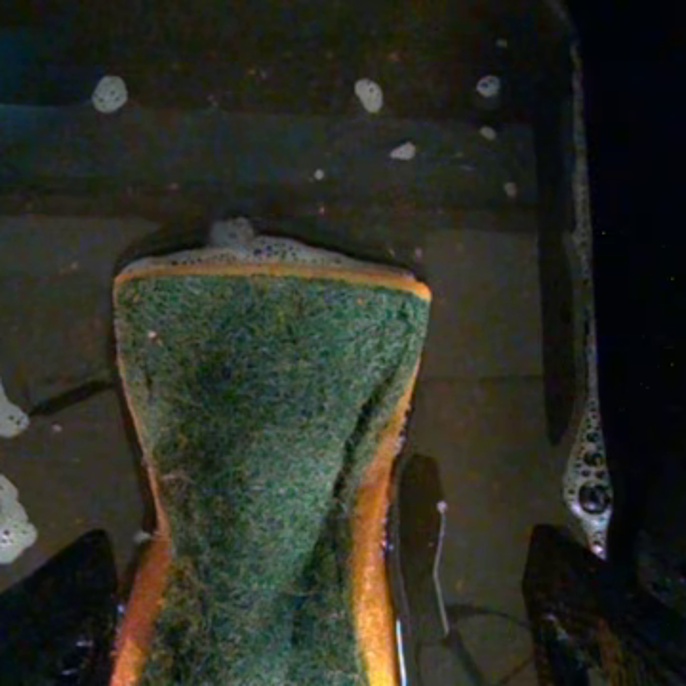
1. camera image wise should i go up or down to be aiming at the green-faced sponge located at x=267, y=439
up
2. what's the forward distance to the green-faced sponge located at x=267, y=439 from the fingertips along the tool axis
(Unit: millimetres) Roughly is fine.
13 mm
